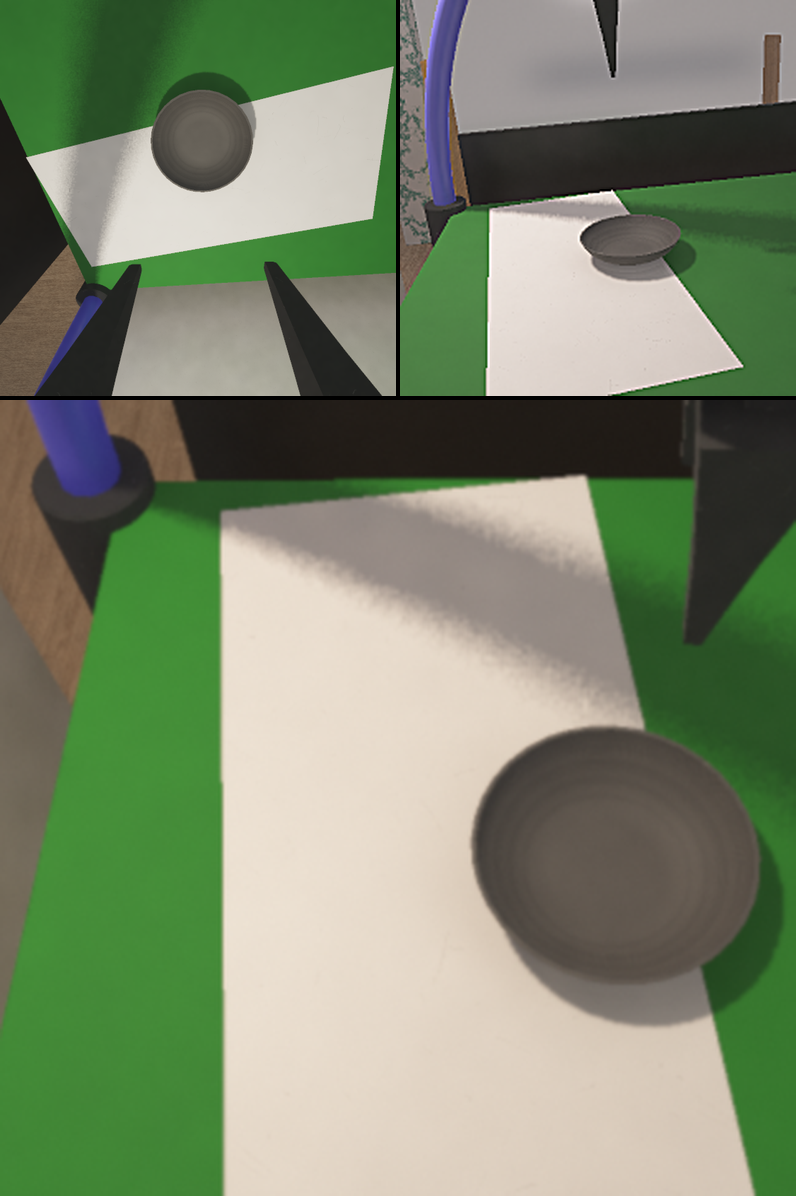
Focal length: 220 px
**Does pixel (297, 127) appear closer to the camera than pixel (305, 35) in this picture? Answer yes or no.**
no

**what's the real distance the bowl at (201, 140) to pixel (183, 350)**
0.524 meters

**Looking at this photo, what's the depth of the bowl at (201, 140)?**
0.387 meters

